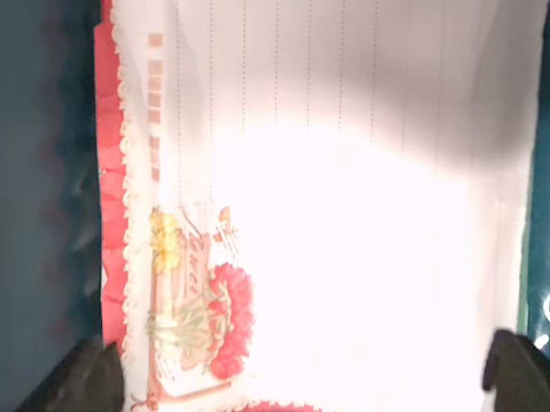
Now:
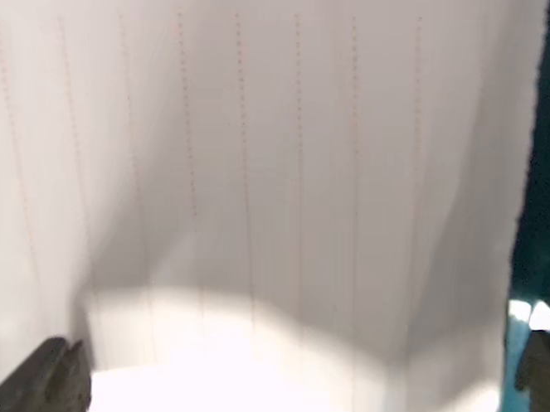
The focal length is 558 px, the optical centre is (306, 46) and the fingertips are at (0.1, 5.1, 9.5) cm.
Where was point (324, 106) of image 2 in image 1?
out of view
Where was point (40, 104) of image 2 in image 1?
out of view
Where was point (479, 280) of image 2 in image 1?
[521, 49]
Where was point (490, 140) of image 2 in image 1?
out of view
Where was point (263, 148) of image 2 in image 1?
out of view
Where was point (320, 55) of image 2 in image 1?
out of view
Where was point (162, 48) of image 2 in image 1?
out of view
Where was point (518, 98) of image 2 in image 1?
out of view
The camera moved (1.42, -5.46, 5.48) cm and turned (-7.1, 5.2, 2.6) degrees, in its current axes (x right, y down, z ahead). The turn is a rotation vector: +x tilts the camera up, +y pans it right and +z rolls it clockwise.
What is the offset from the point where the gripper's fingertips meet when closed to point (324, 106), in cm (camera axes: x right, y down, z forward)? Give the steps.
Match in image 1: out of view, so can't triangulate
Estimated depth ≈ 8.5 cm
Right of the camera = (x - centre x) · depth / focal length = (324 - 306) · 8.5 / 558 = 0.3 cm
Down from the camera = (y - centre y) · depth / focal length = (106 - 46) · 8.5 / 558 = 0.9 cm
Offset = (right, down, depth) - fingertips = (0.3, 0.9, 8.5) - (0.1, 5.1, 9.5) = (0.2, -4.2, -1.0) cm
Between the fingers? no
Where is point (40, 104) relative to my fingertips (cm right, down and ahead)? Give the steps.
Match in image 1: out of view, so can't triangulate
Estimated depth ≈ 8.6 cm
Right of the camera = (x - centre x) · depth / focal length = (40 - 306) · 8.6 / 558 = -4.1 cm
Down from the camera = (y - centre y) · depth / focal length = (104 - 46) · 8.6 / 558 = 0.9 cm
Offset = (right, down, depth) - fingertips = (-4.1, 0.9, 8.6) - (0.1, 5.1, 9.5) = (-4.2, -4.2, -0.9) cm
Between the fingers? no
